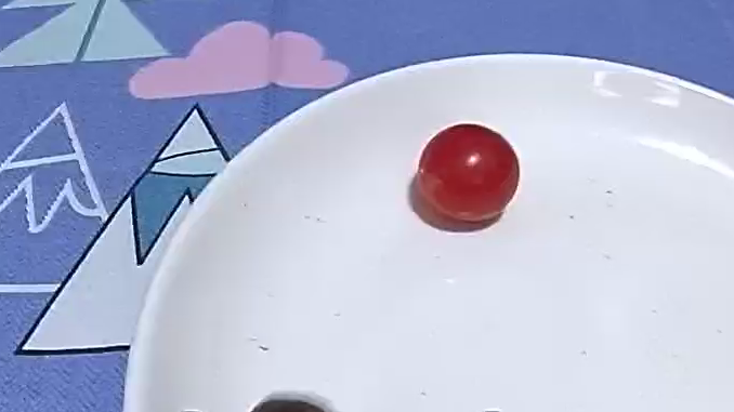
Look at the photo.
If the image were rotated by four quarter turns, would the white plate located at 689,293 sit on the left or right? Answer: right
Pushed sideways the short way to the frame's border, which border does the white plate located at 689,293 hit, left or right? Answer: right
